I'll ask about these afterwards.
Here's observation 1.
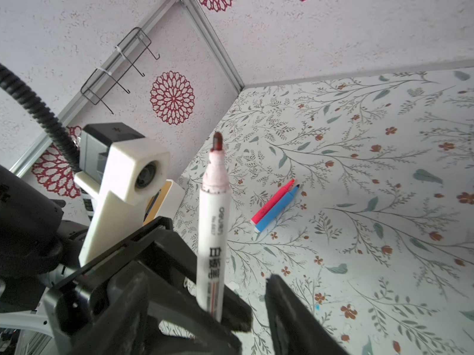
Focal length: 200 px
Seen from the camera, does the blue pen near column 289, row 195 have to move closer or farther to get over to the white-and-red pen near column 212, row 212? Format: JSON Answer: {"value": "closer"}
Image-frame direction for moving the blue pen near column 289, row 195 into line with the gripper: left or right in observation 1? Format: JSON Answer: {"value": "left"}
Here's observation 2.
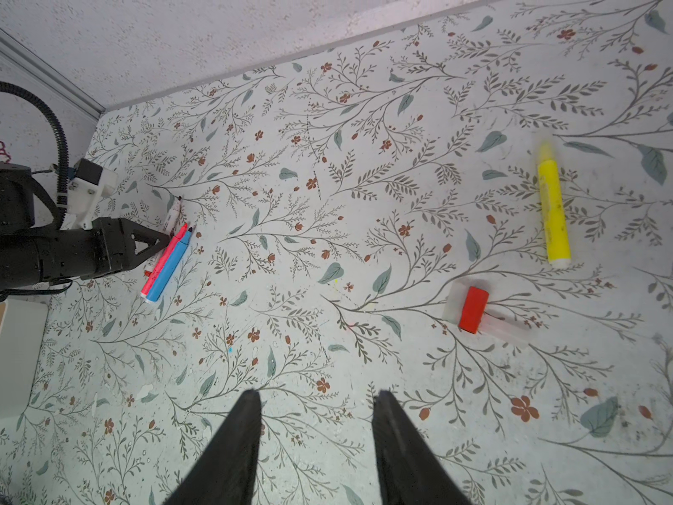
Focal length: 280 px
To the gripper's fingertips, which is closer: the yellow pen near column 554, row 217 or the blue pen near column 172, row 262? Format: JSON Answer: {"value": "yellow pen"}
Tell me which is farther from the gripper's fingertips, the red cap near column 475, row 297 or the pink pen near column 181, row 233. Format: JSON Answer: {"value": "pink pen"}
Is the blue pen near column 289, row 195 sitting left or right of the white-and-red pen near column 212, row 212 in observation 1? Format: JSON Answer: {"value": "right"}
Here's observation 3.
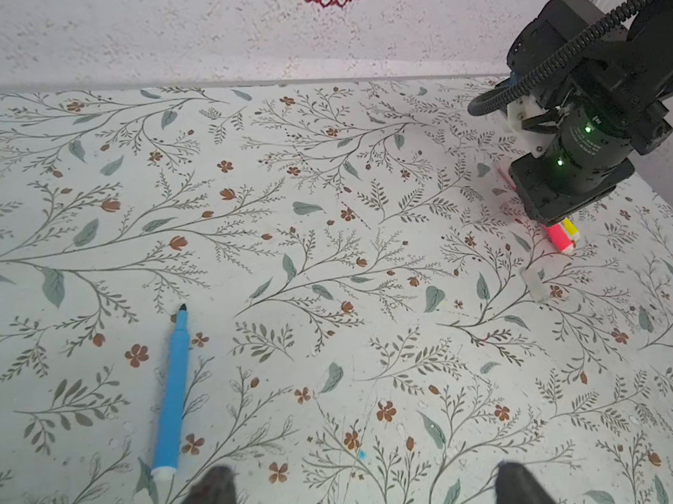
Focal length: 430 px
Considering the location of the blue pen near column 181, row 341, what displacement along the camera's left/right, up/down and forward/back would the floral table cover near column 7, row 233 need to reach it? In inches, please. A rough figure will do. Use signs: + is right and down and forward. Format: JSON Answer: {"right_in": 6, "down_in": 3, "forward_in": -1}
